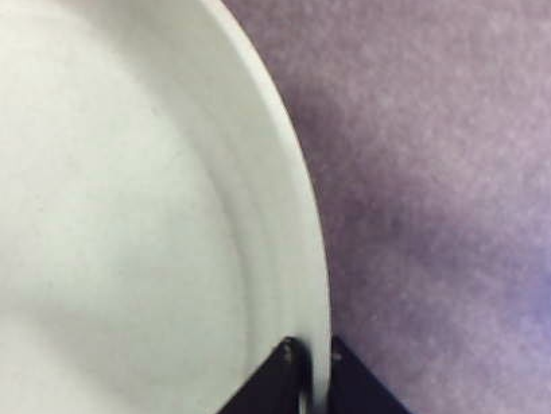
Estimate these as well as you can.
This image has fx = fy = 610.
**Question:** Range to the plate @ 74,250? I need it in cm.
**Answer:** About 16.5 cm.

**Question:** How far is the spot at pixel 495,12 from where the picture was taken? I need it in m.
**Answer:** About 0.148 m.

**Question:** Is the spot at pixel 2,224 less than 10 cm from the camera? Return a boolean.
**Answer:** False

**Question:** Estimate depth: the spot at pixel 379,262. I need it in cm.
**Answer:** About 15.3 cm.

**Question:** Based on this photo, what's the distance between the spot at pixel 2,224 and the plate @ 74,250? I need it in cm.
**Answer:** About 2.2 cm.

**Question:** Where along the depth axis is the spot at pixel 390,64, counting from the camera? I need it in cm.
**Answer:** About 15.3 cm.

